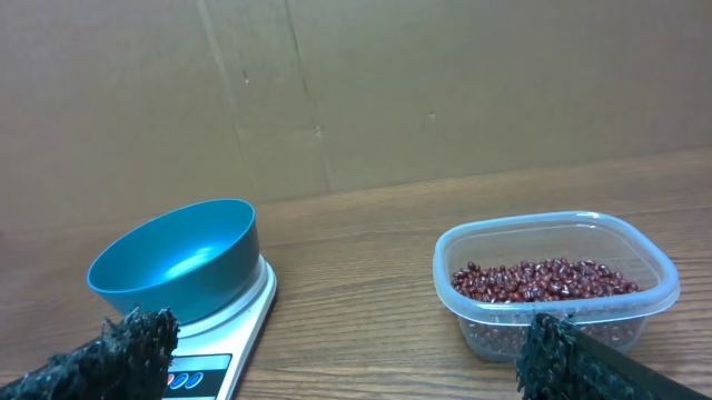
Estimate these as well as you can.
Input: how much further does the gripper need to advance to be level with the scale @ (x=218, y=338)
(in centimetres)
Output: That'd be 18.2 cm.
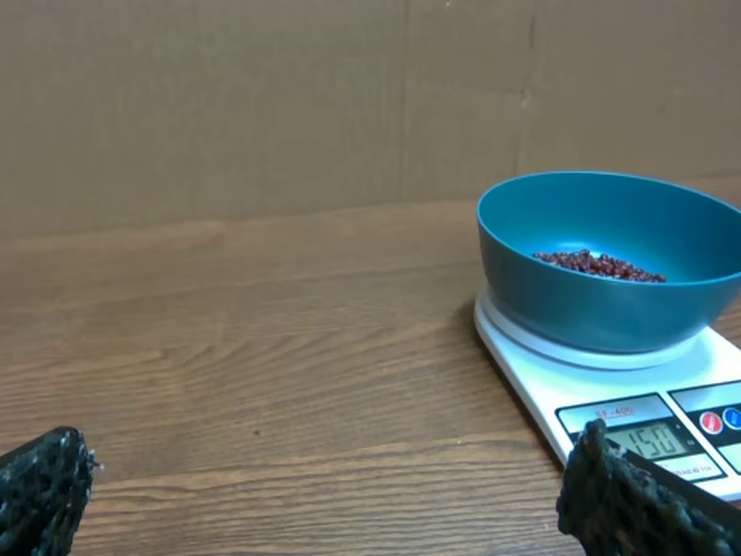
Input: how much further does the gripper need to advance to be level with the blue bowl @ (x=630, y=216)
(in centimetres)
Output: That'd be 29.1 cm.
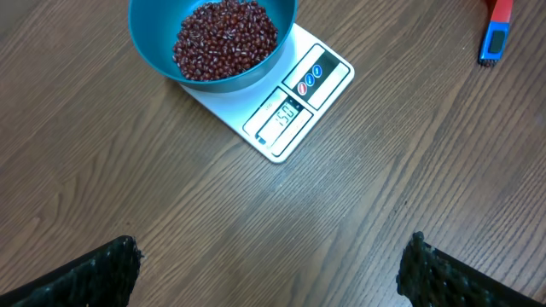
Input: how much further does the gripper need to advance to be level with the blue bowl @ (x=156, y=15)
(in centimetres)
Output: That'd be 26.4 cm.
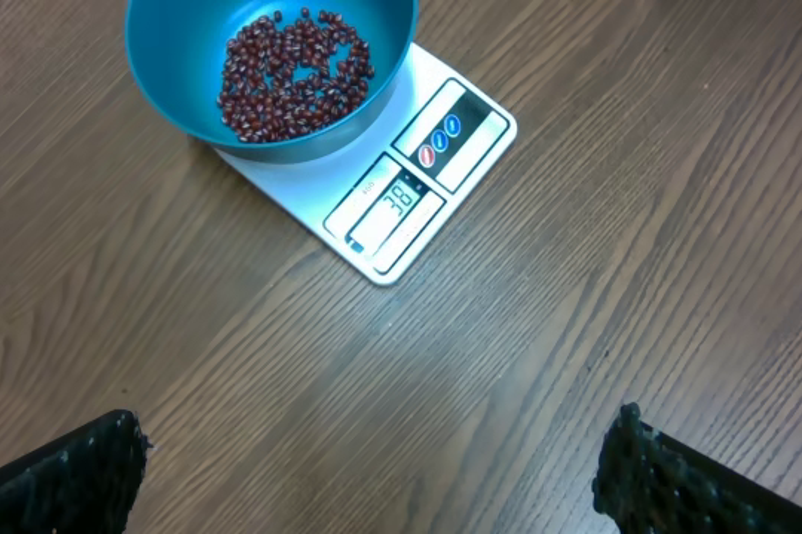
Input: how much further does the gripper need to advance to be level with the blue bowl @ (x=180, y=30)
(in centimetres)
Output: That'd be 27.3 cm.
